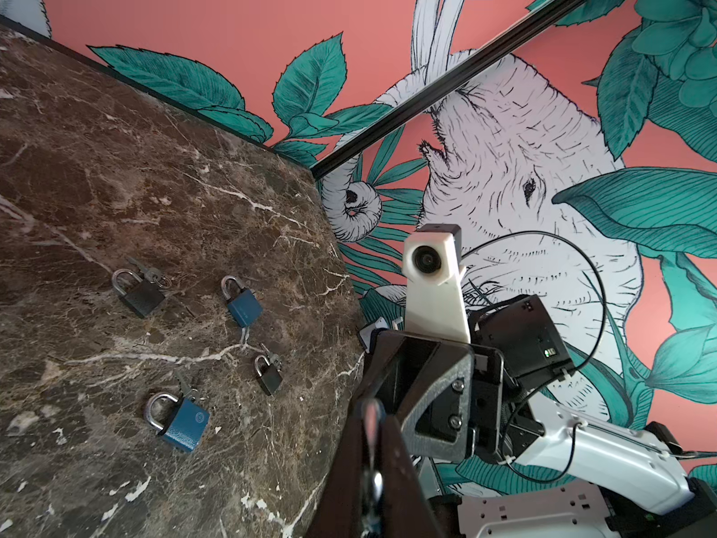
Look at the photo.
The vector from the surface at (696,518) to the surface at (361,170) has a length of 82.3 centimeters.
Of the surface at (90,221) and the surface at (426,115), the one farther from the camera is the surface at (426,115).
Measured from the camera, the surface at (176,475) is 30.8 centimeters away.
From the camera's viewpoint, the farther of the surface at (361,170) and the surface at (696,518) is the surface at (361,170).
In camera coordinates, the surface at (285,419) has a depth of 44.5 centimeters.
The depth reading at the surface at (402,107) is 78.8 centimeters.
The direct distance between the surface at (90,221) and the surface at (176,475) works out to 25.7 centimeters.
